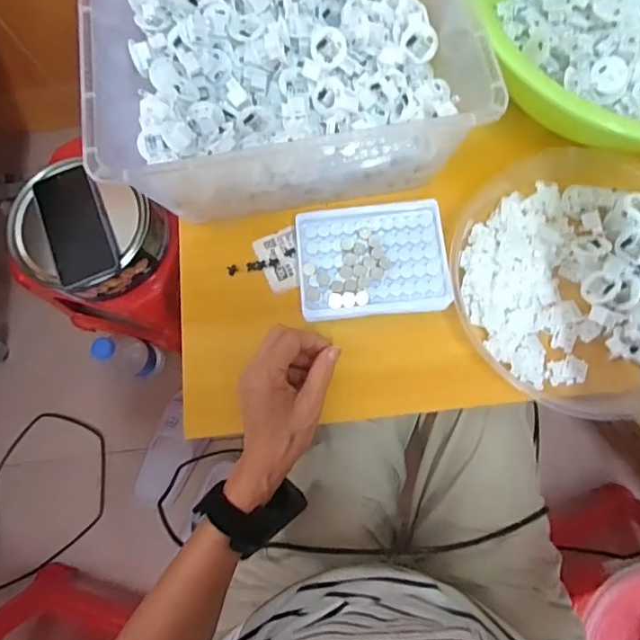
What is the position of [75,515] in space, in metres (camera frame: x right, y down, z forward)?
(-0.421, 0.333, 0.910)

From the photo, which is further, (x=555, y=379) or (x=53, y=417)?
(x=53, y=417)

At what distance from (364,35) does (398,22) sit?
0.04 m

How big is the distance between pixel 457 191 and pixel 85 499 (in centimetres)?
82.0

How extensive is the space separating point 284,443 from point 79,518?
69.0 centimetres

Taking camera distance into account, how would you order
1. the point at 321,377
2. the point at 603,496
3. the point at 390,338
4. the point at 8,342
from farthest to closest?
the point at 8,342
the point at 603,496
the point at 390,338
the point at 321,377

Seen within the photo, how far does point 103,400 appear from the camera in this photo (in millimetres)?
952

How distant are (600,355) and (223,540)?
348 millimetres

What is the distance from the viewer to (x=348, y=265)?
442mm

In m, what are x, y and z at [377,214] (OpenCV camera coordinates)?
(0.054, -0.099, 0.454)

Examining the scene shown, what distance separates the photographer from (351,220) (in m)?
0.45

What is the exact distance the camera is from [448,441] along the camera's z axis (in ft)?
1.57

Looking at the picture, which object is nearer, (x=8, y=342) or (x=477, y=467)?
(x=477, y=467)

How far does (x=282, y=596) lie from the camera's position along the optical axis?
453mm

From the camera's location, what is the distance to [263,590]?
49.1 centimetres

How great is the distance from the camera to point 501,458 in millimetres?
467

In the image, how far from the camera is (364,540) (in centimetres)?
50.4

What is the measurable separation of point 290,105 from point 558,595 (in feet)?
1.67

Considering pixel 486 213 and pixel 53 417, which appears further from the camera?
pixel 53 417

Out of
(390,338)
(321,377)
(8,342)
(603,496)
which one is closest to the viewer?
(321,377)

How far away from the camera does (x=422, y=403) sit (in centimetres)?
45.7

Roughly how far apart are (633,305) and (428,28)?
0.996ft

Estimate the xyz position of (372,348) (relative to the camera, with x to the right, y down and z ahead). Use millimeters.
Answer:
(50, 24, 470)
